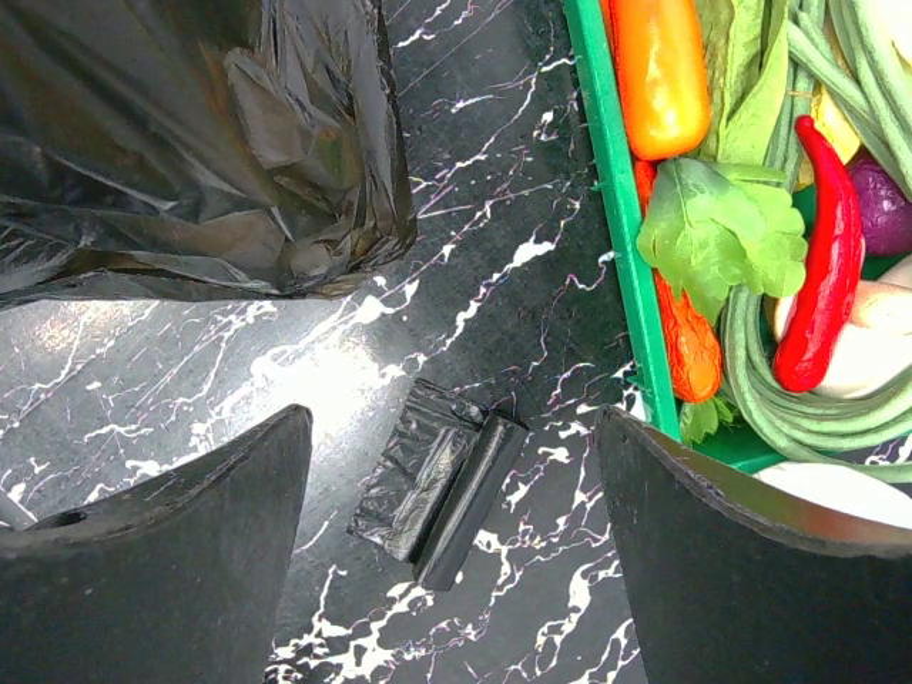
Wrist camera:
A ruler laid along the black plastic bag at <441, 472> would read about 11.8 centimetres.
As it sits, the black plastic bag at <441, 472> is 2.4 centimetres tall.
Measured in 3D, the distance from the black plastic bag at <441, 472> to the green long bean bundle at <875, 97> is 32.4 centimetres.
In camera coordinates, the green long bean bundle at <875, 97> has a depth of 28.6 centimetres.
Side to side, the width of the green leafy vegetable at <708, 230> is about 8.4 centimetres.
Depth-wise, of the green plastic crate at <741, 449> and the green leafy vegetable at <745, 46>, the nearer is the green leafy vegetable.
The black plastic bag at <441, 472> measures 7.8 centimetres across.
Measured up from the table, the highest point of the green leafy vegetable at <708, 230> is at 8.6 centimetres.
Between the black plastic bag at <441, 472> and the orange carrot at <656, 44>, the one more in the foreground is the orange carrot.
